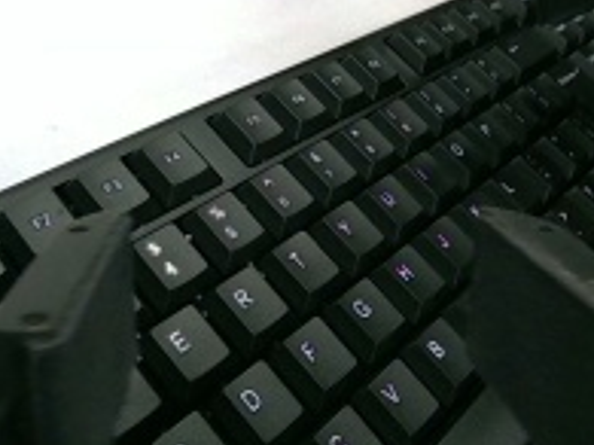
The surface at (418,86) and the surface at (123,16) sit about 10 cm from each other.
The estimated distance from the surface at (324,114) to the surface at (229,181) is 4 cm.
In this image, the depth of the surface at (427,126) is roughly 21 cm.
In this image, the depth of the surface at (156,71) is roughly 21 cm.
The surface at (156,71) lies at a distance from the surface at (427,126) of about 9 cm.
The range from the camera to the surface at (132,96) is 20 cm.
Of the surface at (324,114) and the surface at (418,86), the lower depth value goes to the surface at (324,114).
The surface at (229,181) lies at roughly 17 cm from the camera.
